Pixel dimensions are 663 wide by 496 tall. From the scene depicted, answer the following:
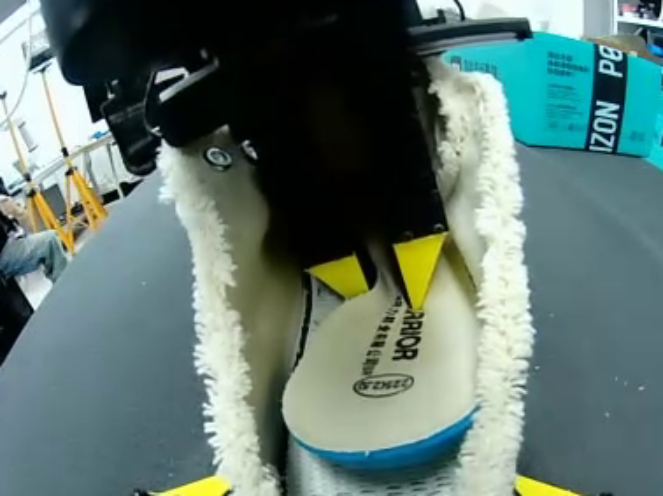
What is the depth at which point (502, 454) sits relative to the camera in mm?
56

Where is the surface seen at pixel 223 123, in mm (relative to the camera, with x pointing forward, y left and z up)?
(101, 31, 38)

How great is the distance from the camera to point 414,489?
0.07m

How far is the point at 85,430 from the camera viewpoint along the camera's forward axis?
5.06 inches

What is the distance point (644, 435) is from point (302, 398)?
128 mm

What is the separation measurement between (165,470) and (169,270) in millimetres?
147

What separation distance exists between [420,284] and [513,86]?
0.39 meters

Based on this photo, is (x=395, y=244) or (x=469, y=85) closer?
(x=469, y=85)

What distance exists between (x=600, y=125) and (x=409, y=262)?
42.1 cm

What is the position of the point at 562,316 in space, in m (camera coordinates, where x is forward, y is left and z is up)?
(0.147, -0.108, -0.027)

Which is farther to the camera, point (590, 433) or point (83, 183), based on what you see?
point (83, 183)

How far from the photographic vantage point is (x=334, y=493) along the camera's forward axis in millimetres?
72

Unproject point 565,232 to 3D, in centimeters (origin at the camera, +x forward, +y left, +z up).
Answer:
(21.1, -15.3, 1.8)

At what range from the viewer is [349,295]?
0.441 ft

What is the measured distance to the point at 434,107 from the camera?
0.360 feet

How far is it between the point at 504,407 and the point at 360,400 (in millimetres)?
38

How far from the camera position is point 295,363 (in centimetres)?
11.7

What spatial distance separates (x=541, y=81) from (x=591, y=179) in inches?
5.22

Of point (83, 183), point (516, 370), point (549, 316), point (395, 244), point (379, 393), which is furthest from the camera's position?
point (83, 183)

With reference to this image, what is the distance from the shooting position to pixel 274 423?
0.304ft

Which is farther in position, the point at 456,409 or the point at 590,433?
the point at 590,433

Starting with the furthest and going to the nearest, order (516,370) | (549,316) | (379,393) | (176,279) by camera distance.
(176,279), (549,316), (379,393), (516,370)

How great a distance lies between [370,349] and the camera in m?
0.11
